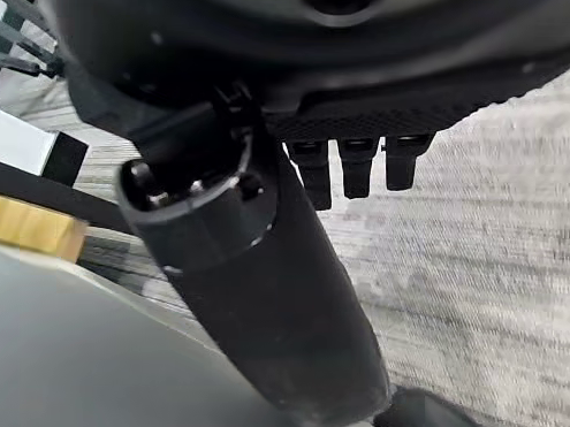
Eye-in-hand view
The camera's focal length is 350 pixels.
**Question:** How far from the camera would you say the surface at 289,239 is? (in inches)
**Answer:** 2.8 inches

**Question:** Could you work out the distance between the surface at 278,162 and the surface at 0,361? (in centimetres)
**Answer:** 8.7 centimetres

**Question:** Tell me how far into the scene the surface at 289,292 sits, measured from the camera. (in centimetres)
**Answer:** 7.4 centimetres

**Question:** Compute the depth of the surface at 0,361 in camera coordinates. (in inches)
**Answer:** 3.6 inches

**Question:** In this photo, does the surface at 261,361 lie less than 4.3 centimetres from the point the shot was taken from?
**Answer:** No

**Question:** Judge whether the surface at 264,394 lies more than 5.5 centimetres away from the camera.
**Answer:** Yes

